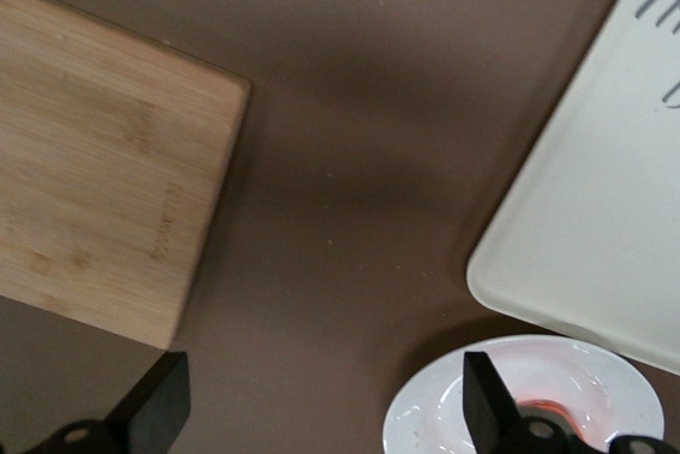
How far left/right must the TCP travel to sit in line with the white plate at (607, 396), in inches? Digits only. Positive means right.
8.6
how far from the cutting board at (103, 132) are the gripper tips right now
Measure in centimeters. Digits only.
23.4
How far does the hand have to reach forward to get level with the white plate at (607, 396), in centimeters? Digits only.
20.6
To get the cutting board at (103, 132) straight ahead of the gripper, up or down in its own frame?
up
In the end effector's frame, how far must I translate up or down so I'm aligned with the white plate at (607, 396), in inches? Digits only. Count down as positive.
5.2
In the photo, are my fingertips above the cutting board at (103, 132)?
no
